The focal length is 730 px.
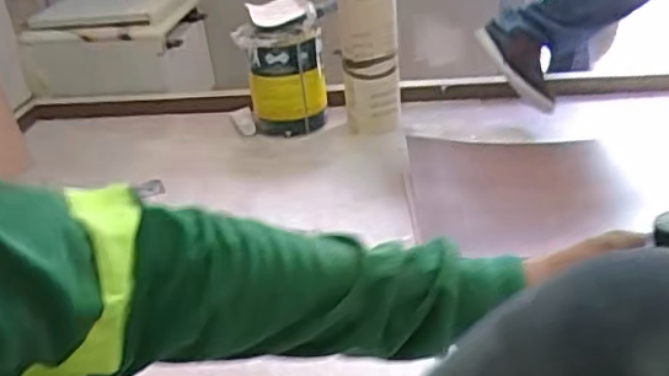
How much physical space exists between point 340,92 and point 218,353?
4.343 ft

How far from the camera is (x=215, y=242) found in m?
0.44

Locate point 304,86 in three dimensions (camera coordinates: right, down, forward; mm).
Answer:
(-65, -210, 1585)

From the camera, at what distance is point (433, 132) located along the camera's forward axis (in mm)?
1564

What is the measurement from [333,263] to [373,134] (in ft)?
3.78

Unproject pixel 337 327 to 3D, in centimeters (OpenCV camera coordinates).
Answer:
(0.2, 9.1, 46.7)

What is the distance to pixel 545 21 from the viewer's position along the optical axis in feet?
5.07

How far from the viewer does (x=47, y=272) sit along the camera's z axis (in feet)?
1.12

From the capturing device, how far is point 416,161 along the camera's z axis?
1.29 metres

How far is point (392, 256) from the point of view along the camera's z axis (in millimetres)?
471

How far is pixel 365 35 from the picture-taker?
5.081ft

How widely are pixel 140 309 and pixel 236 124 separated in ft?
4.22

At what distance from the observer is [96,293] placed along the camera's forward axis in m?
0.37

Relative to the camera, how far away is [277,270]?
44.7 cm

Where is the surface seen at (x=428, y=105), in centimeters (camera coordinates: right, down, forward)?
(21.4, -18.4, 170.9)

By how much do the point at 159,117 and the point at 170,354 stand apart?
1.43m

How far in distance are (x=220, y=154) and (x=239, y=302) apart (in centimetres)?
116.0
